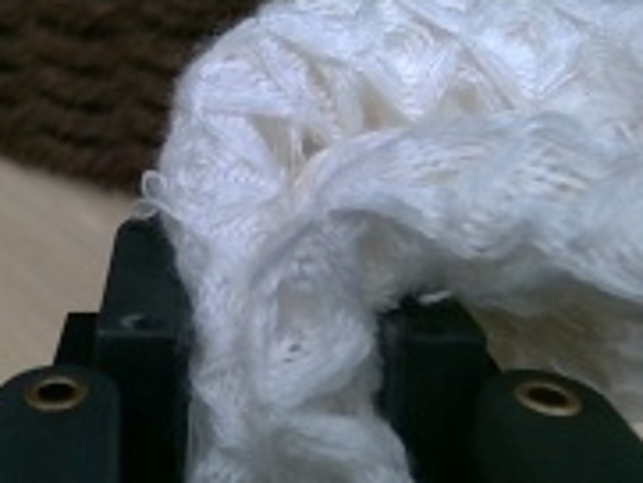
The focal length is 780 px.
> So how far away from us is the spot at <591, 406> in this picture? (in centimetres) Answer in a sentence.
In camera coordinates, the spot at <591, 406> has a depth of 7.4 cm.
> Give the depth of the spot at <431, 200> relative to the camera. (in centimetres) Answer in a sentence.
The distance between the lens and the spot at <431, 200> is 7.7 cm.
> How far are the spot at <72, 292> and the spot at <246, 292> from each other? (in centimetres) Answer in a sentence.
Measured point to point, the spot at <72, 292> and the spot at <246, 292> are 12.7 cm apart.
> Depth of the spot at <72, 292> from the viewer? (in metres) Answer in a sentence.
The camera is separated from the spot at <72, 292> by 0.194 m.
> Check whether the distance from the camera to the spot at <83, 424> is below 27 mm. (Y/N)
N.
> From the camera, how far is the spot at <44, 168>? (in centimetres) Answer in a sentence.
The z-distance from the camera to the spot at <44, 168> is 21.4 cm.
